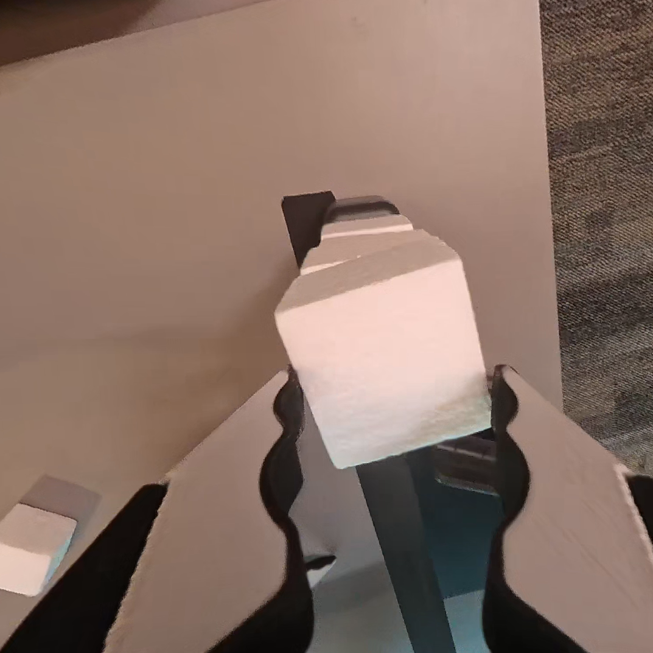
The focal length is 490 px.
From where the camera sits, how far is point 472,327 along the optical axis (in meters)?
0.124

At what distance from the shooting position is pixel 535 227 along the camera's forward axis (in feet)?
1.208

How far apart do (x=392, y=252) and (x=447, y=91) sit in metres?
0.238

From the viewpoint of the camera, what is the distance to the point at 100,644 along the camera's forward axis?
6.2 cm

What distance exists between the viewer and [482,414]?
0.131 m

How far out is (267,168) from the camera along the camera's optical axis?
1.203 feet

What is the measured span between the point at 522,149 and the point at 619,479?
323 millimetres

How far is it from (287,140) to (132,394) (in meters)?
0.227

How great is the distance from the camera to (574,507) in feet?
0.249

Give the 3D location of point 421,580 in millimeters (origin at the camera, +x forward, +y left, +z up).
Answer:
(472, -100, -269)

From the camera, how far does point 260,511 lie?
0.272 ft

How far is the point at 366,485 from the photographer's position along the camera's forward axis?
43.8cm

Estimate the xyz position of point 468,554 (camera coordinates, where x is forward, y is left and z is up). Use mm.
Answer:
(460, -148, -236)

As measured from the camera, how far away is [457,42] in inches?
13.43

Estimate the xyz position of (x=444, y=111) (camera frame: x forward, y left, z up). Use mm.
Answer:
(351, -82, 140)
